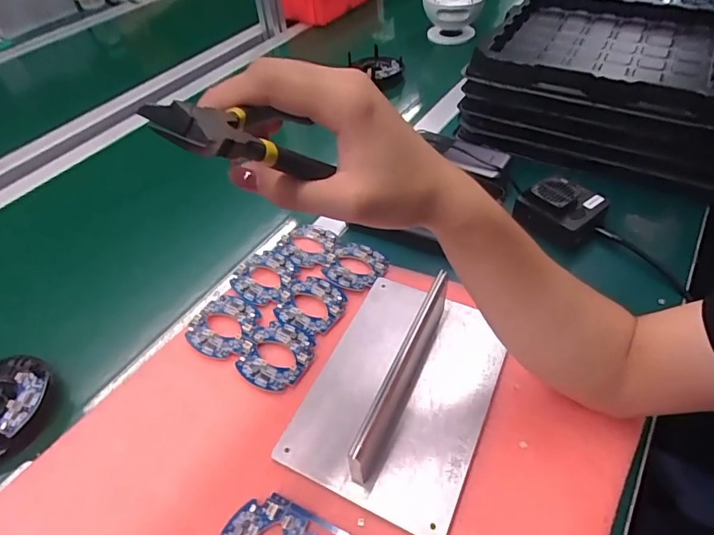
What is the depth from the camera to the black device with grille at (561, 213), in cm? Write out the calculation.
Edges: (520, 193), (595, 228)
Real span parallel to the image plane ~ 9.4 cm
Span in pixels = sqrt((595 - 520)**2 + (228 - 193)**2) = 83 px
Focal length ~ 450 px
Distance = focal length * real span / span in pixels = 450 * 9.4 / 83 = 51.0 cm
